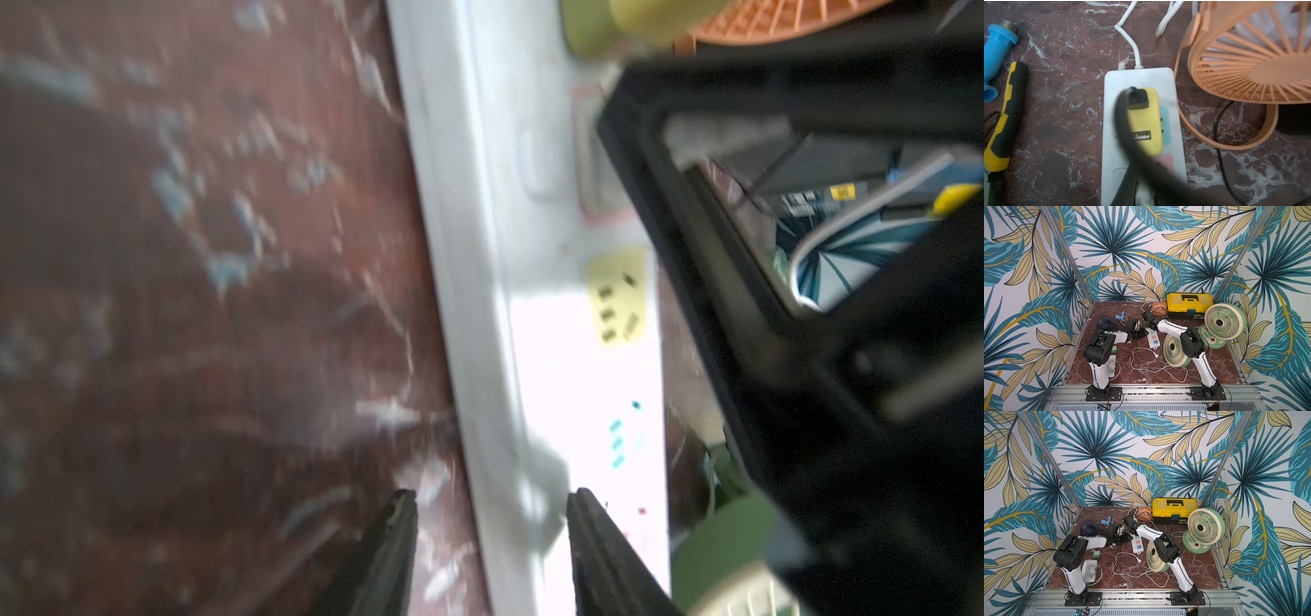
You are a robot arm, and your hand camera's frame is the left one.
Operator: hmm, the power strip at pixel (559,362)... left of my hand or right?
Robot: Going by the photo, right.
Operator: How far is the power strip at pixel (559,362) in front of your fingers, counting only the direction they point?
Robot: 1.7 centimeters or so.
